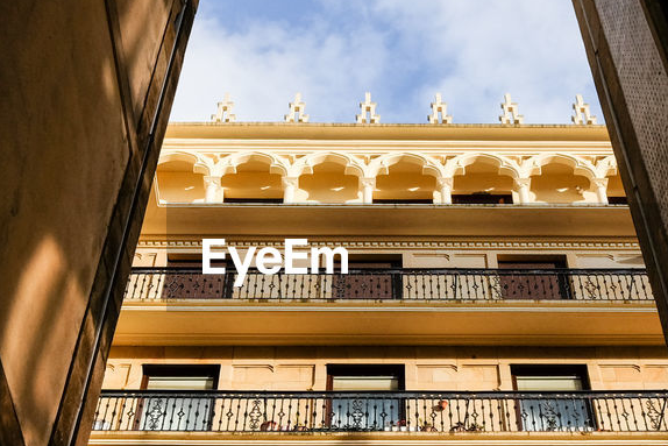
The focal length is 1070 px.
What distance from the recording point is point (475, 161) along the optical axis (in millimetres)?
23798

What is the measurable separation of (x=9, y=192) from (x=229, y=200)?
692 inches

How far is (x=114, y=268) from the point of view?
333 inches

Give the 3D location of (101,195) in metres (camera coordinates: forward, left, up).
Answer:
(8.15, 1.74, 0.21)

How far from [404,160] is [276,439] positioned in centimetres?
890

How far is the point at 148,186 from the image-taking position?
9661 mm

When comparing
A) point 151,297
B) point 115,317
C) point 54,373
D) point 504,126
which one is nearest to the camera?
point 54,373

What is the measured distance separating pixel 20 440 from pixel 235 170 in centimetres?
1742

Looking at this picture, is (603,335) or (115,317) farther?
(603,335)

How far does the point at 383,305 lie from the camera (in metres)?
18.9

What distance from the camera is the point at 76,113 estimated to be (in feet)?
24.5

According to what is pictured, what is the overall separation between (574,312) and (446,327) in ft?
7.56

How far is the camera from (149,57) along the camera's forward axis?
9626 millimetres

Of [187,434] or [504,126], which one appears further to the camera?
[504,126]

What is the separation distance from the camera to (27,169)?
6.46m

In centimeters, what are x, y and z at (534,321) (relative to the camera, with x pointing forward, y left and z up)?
(1898, -359, -177)

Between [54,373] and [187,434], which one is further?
[187,434]

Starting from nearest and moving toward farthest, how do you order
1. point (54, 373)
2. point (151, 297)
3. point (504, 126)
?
1. point (54, 373)
2. point (151, 297)
3. point (504, 126)

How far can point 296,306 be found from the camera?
19133 mm

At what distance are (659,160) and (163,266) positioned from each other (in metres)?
14.0

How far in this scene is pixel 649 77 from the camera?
28.3 feet

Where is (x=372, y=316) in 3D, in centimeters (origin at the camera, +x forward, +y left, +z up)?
(1896, -70, -166)

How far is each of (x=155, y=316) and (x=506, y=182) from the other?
29.5ft
